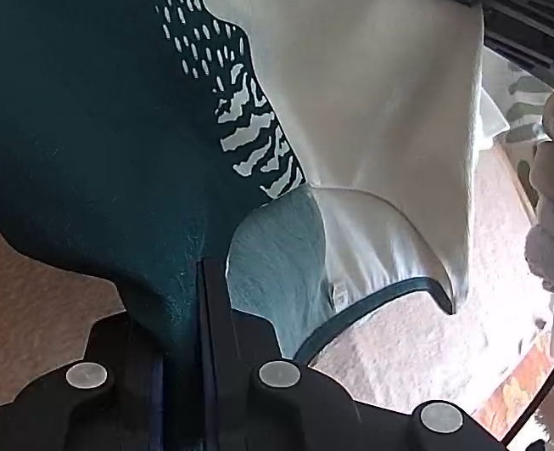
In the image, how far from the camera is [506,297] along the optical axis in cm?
46.7

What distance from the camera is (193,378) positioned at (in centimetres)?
9.5

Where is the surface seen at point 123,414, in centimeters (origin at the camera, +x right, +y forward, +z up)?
(-2.3, 7.6, -3.0)

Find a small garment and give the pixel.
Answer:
[107,101]

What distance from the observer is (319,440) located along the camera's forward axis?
0.069 m

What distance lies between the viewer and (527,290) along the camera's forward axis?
51.9 cm

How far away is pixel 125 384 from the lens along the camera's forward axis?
0.270 feet

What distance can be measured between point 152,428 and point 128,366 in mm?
15

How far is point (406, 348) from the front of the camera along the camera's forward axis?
31.0cm

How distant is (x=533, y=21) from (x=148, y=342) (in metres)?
0.221

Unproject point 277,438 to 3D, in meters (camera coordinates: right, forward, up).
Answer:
(0.001, 0.075, -0.032)

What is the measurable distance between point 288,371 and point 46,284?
132 millimetres

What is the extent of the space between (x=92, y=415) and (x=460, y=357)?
0.324 metres

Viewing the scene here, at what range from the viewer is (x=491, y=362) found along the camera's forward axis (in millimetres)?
388

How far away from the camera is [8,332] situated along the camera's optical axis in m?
0.165
